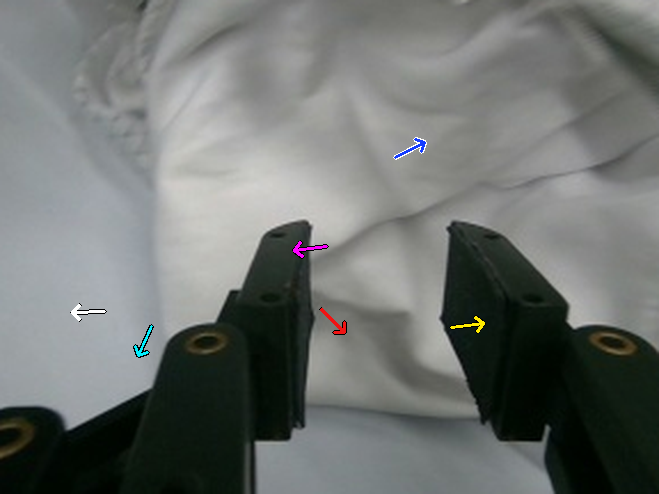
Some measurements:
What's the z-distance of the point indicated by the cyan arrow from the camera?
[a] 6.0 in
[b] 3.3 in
[a]
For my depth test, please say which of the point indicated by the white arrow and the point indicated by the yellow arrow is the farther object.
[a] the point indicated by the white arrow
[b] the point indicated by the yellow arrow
[a]
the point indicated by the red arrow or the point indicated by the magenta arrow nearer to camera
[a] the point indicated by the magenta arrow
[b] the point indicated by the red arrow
[a]
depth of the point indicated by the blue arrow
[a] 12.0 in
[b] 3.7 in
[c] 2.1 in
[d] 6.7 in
[d]
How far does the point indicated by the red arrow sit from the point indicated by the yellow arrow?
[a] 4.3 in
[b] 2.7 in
[b]
